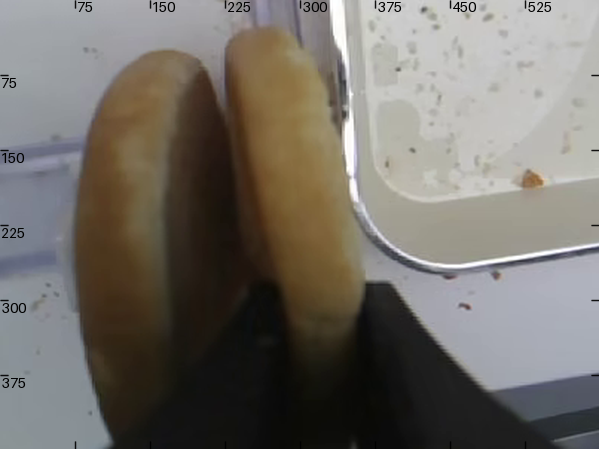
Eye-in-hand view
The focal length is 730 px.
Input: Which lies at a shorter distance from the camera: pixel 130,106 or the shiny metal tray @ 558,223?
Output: Between pixel 130,106 and the shiny metal tray @ 558,223, the one more in the foreground is pixel 130,106.
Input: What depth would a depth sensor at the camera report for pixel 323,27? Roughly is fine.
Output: The camera sees pixel 323,27 at a depth of 7 inches.
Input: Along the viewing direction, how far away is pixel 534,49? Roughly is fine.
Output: Judging by eye, pixel 534,49 is 8 inches from the camera.
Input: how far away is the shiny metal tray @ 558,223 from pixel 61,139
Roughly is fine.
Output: Taking depth into account, pixel 61,139 and the shiny metal tray @ 558,223 are 5 inches apart.
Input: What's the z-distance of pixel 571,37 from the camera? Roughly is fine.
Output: The distance from the camera to pixel 571,37 is 8 inches.
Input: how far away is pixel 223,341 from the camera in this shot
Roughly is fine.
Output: From the viewpoint of this photo, pixel 223,341 is 4 inches away.
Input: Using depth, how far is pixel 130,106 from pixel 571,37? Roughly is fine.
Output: The vector from pixel 130,106 to pixel 571,37 has a length of 5 inches.
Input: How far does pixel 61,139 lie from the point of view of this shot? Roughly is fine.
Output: Judging by eye, pixel 61,139 is 7 inches from the camera.
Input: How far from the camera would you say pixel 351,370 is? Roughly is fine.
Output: Pixel 351,370 lies at roughly 4 inches from the camera.
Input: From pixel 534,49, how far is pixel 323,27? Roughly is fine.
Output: Taking depth into account, pixel 534,49 and pixel 323,27 are 2 inches apart.
